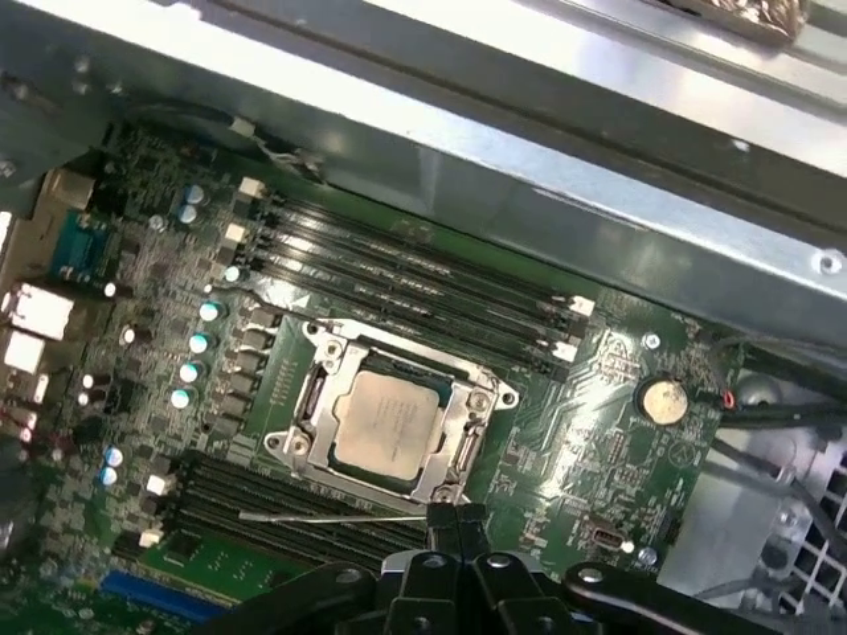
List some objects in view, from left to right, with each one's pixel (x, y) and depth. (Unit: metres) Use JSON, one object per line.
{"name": "black cable", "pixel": [176, 107], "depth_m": 0.177}
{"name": "blue expansion slot", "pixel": [179, 603], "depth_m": 0.240}
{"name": "black RAM slot", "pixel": [200, 470], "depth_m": 0.238}
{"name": "green motherboard", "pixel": [204, 265], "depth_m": 0.237}
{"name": "silver CPU processor", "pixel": [388, 420], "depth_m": 0.232}
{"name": "black RAM slot", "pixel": [518, 308], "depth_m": 0.235}
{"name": "black cable", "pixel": [713, 352], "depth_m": 0.236}
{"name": "black cable", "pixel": [766, 417], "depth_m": 0.247}
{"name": "black cable", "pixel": [827, 532], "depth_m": 0.233}

